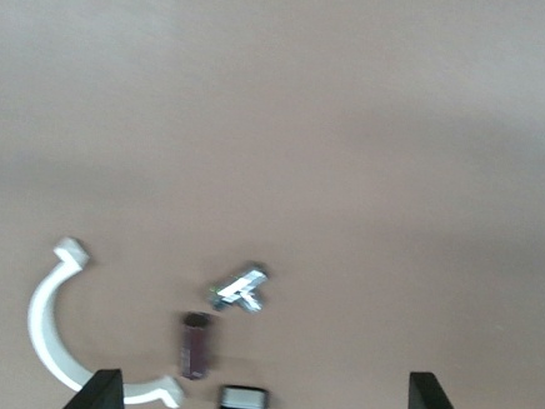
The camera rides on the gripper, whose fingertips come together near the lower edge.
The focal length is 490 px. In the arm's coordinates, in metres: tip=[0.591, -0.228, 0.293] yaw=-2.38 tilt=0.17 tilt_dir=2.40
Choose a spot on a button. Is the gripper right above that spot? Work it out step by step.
Button: pixel (239, 284)
Going straight down, the gripper lands at: (281, 199)
Gap right in the image ≈ -0.041 m
Gap up in the image ≈ -0.078 m
Image right, in the arm's axes = (cos(yaw), sin(yaw)) = (cos(-2.38), sin(-2.38)) = (-0.724, -0.690)
Image up, in the arm's axes = (-sin(yaw), cos(yaw)) = (0.690, -0.724)
Move = gap right · image right + gap up · image up = -0.041 · (-0.724, -0.690) + (-0.078) · (0.690, -0.724) = (-0.024, 0.085) m
New position = tip + move = (0.591, -0.228) + (-0.024, 0.085) = (0.567, -0.143) m
Length of the move = √((-0.024)² + 0.085²) = 0.088 m
Lined up (within 0.02 m)? 0.088 ≥ 0.02, so no
